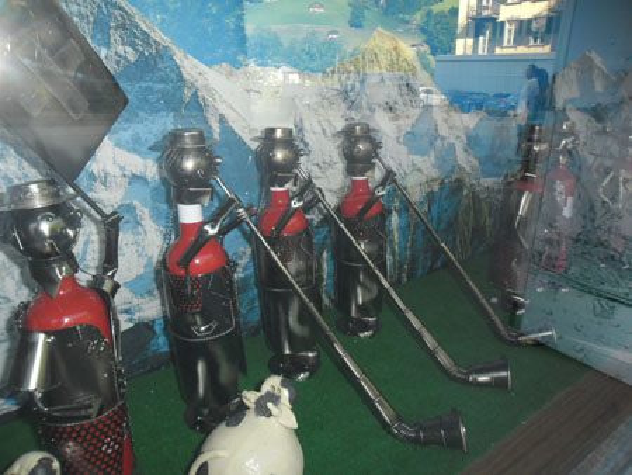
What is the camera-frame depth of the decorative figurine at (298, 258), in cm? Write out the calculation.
Opposite edges: (268, 127), (300, 380)
Physical size across the view ~ 40.0 cm
Size in pixels = sqrt((300 - 268)**2 + (380 - 127)**2) = 255 px
Focal length ~ 490 px
Distance = focal length * physical size / size in pixels = 490 * 40.0 / 255 = 76.9 cm
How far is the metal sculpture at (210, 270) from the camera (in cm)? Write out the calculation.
Opposite edges: (178, 129), (216, 425)
Physical size across the view ~ 38.6 cm
Size in pixels = sqrt((216 - 178)**2 + (425 - 129)**2) = 298 px
Distance = focal length * physical size / size in pixels = 490 * 38.6 / 298 = 63.5 cm
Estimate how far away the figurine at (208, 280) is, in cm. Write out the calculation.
Opposite edges: (177, 129), (216, 426)
Physical size across the view ~ 38.7 cm
Size in pixels = sqrt((216 - 177)**2 + (426 - 129)**2) = 300 px
Distance = focal length * physical size / size in pixels = 490 * 38.7 / 300 = 63.2 cm
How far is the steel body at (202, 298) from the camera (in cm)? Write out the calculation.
Opposite edges: (175, 129), (214, 427)
Physical size across the view ~ 38.8 cm
Size in pixels = sqrt((214 - 175)**2 + (427 - 129)**2) = 301 px
Distance = focal length * physical size / size in pixels = 490 * 38.8 / 301 = 63.2 cm
